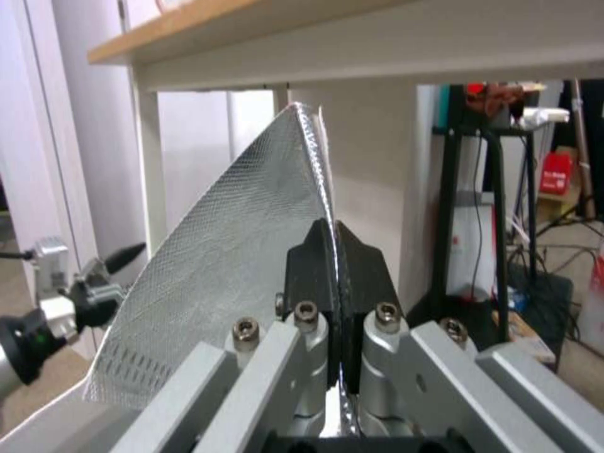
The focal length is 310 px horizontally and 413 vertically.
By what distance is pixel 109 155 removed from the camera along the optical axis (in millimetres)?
1117

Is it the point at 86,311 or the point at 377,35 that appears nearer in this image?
the point at 377,35

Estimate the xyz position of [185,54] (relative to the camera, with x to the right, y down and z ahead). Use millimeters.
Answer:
(-211, -233, 546)

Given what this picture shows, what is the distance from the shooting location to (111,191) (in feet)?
3.749

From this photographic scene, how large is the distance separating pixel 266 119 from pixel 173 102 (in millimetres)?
377

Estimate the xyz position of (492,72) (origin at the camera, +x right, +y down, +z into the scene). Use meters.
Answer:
(0.155, -0.095, 0.250)

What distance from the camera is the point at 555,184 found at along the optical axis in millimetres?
1986

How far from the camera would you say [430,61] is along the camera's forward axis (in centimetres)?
26.6

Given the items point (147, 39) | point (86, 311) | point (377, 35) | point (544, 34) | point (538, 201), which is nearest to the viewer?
point (544, 34)

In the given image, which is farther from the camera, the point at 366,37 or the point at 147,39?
the point at 147,39

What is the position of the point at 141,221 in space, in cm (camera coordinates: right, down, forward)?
(-66.0, -1.7, 123.8)

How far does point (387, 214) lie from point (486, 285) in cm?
39.9

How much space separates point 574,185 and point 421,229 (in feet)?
5.757

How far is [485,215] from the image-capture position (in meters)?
1.019

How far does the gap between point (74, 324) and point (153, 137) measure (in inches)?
19.98

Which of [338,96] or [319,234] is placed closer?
[319,234]

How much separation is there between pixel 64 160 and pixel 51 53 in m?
0.219

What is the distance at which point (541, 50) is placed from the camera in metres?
0.214

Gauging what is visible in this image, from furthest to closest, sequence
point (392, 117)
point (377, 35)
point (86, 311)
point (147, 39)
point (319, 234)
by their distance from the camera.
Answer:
point (392, 117) → point (147, 39) → point (86, 311) → point (377, 35) → point (319, 234)

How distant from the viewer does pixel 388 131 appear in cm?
93.5

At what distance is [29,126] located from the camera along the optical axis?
34.01 inches

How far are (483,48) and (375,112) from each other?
28.99 inches

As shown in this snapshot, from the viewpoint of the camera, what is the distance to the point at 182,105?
1.272 metres
